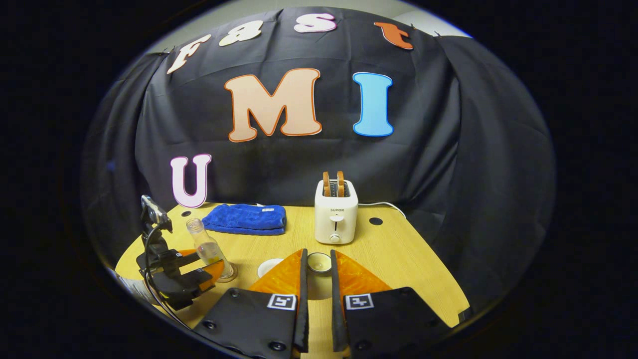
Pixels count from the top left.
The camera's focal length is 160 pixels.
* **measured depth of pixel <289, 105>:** 51.6 centimeters
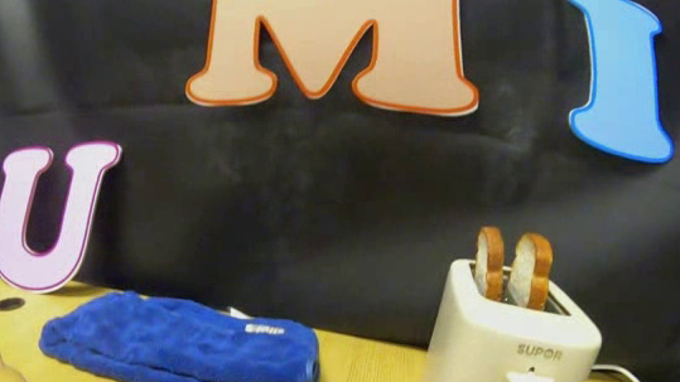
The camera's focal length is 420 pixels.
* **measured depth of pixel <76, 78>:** 55.0 centimeters
